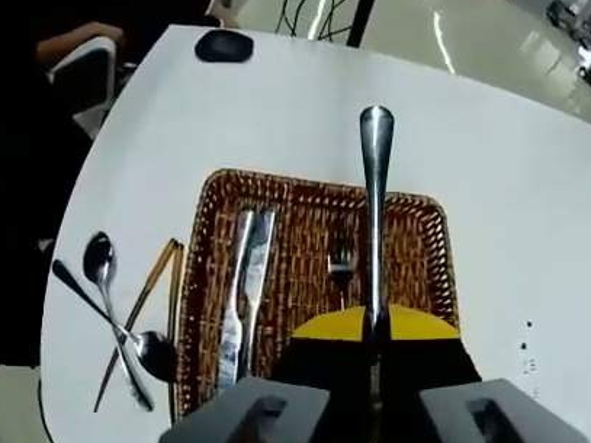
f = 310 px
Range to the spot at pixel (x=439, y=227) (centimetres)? 30.7 centimetres
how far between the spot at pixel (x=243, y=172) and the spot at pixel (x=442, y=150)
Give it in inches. 11.5 inches
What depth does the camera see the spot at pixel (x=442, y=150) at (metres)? 0.406 metres
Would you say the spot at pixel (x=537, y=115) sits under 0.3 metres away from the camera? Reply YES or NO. NO
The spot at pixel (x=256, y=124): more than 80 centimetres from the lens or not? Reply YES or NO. NO
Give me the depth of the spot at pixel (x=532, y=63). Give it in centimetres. 210.7 centimetres
